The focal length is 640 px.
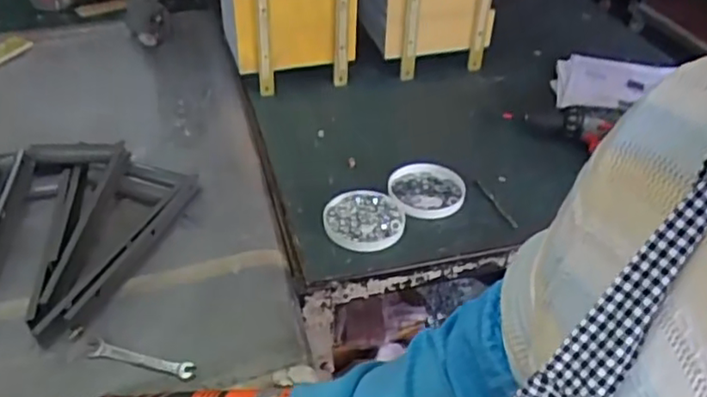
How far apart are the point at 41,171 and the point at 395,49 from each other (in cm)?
65.1

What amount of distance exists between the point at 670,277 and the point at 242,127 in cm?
91.1

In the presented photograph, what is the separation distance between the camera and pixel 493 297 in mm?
409

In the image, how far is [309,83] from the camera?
1.23 m

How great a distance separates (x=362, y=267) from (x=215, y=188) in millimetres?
262

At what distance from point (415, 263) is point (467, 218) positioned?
0.11m

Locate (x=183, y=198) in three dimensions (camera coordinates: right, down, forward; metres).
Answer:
(-0.232, 0.001, 0.881)

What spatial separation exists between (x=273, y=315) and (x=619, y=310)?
1.738 ft

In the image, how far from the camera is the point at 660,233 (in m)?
0.22

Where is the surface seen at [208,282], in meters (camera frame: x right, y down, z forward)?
(-0.165, 0.096, 0.734)

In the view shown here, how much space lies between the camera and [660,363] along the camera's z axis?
21.4 cm

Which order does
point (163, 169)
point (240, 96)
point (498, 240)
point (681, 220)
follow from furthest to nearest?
point (240, 96), point (163, 169), point (498, 240), point (681, 220)

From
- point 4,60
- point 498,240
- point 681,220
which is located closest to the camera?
point 681,220

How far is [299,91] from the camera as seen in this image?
46.71 inches

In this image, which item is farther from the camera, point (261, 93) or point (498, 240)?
point (261, 93)

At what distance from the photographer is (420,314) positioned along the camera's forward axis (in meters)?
1.14

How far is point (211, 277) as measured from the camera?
74.2 centimetres

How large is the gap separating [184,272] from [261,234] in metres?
0.12

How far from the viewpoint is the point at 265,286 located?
29.20 inches

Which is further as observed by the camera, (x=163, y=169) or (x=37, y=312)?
(x=163, y=169)

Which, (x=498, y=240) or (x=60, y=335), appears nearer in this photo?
(x=60, y=335)

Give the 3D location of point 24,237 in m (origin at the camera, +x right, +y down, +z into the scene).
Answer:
(-0.427, 0.051, 0.835)

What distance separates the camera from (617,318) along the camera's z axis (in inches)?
8.80
